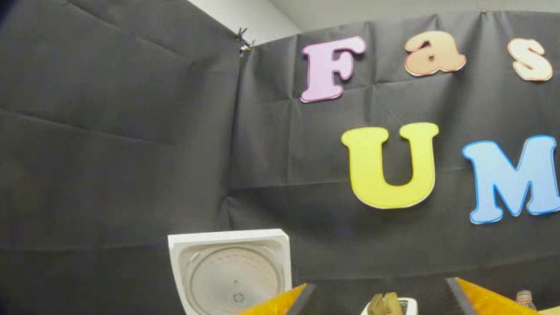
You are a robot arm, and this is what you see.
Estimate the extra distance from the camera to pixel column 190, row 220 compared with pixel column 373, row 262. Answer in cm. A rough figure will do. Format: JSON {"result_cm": 23}
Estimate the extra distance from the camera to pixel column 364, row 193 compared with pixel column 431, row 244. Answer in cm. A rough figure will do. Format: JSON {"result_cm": 15}
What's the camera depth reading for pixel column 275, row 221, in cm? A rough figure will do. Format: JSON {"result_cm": 107}
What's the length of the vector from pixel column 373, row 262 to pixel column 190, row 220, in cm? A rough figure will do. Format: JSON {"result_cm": 73}
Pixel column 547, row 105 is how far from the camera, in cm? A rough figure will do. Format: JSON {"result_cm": 63}
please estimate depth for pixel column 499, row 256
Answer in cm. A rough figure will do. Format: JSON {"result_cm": 63}
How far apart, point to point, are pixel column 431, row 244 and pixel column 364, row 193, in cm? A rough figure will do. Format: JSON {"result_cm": 30}
